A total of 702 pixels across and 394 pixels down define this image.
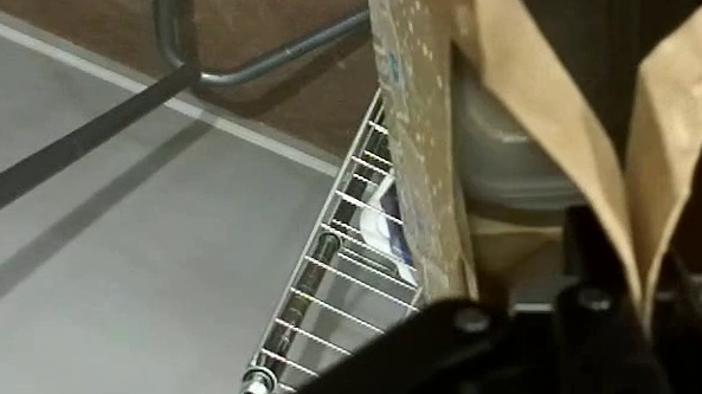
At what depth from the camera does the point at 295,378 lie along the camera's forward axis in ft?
2.504

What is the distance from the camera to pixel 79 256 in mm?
1072

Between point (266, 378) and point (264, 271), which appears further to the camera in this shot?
point (264, 271)

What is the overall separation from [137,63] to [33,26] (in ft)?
0.654

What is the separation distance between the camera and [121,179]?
50.99 inches

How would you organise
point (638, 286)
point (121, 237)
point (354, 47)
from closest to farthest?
point (638, 286)
point (121, 237)
point (354, 47)

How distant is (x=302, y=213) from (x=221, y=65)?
1.304 feet

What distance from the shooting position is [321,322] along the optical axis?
113.4cm

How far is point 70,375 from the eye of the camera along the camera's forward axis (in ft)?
2.864

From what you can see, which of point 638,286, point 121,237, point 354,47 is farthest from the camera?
point 354,47

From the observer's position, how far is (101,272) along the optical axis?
105.8 centimetres

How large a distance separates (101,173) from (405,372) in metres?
1.233

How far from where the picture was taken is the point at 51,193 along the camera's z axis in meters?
1.182

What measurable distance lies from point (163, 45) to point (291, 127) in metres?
0.392

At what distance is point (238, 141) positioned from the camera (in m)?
1.620

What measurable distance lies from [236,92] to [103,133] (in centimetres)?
66.3

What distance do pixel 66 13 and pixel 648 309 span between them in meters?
1.699

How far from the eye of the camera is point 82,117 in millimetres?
1463

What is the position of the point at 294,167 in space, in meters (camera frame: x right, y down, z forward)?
(-0.101, -0.055, 1.622)

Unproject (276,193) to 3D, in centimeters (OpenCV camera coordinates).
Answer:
(-12.1, -0.6, 146.9)

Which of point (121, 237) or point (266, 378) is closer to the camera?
point (266, 378)

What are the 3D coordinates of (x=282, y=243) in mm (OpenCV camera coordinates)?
(-98, 68, 1307)
